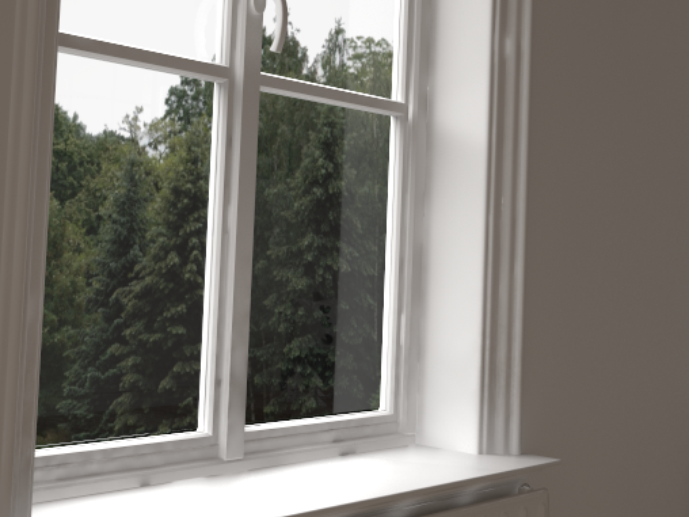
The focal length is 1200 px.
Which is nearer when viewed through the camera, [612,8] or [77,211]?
[77,211]

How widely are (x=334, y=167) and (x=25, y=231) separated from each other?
3.01 ft

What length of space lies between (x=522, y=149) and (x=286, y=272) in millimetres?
550

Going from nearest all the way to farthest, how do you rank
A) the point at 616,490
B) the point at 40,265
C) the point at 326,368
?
1. the point at 40,265
2. the point at 326,368
3. the point at 616,490

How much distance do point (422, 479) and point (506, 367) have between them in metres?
0.40

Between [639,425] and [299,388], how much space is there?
38.9 inches

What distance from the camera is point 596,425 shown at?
265 centimetres

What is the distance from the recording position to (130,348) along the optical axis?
1.86 meters

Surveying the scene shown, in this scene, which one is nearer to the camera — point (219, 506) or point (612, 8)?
point (219, 506)

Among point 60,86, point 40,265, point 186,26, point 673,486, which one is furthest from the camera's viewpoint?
point 673,486

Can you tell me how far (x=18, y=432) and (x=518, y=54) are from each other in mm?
1324

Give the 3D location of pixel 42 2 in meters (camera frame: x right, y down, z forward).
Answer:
(-0.37, -0.32, 1.44)

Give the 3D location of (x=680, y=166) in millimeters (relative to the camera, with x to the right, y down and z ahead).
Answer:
(804, -225, 2973)

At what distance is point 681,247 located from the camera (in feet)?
9.81

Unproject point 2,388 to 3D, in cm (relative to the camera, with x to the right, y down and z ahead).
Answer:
(-40, 15, 141)

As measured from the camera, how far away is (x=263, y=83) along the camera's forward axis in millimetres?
2050

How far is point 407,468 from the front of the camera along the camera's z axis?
7.02ft

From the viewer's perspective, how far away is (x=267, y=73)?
2067 millimetres

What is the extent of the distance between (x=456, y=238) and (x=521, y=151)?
21 centimetres

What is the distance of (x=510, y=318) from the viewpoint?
2365mm

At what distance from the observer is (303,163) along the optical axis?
217 cm

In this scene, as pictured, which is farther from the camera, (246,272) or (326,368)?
(326,368)

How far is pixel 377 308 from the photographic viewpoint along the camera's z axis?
2.37 meters
